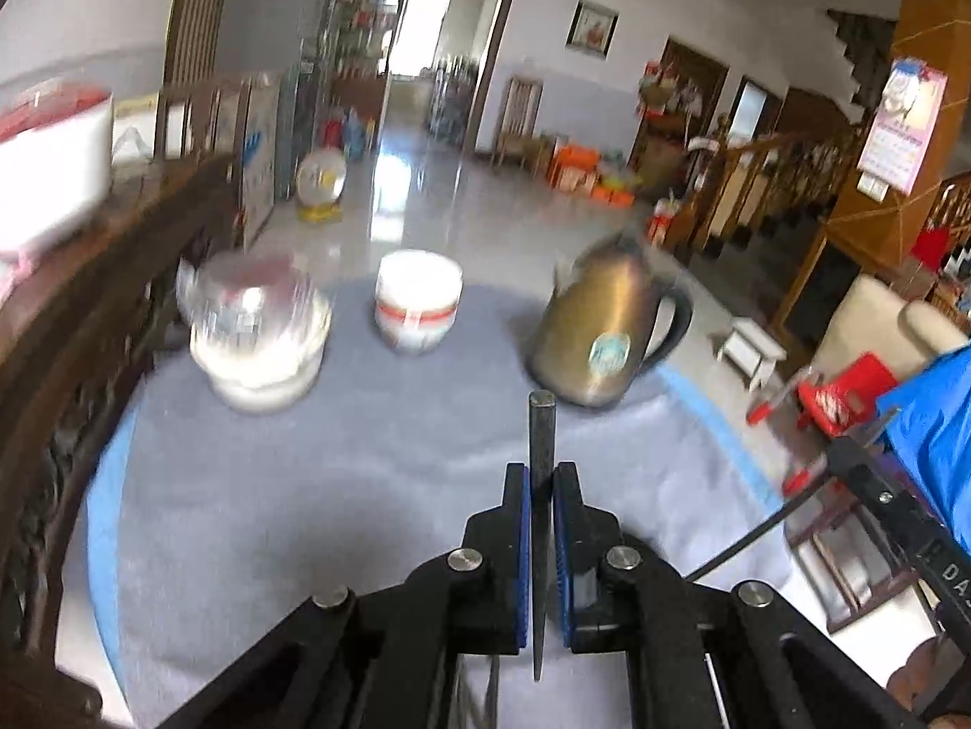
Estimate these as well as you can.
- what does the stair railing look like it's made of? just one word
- wood
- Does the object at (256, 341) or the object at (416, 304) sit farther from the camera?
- The object at (416, 304).
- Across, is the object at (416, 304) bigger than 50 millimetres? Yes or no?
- Yes.
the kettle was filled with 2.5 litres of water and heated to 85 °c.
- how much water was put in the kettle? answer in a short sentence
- it was filled with 2.5 litres of water.
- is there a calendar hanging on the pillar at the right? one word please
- yes
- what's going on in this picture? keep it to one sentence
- a black gripper is holding a thin dark stick over a cloth-covered table with a few containers on it, in a big room with a shiny floor and a staircase.
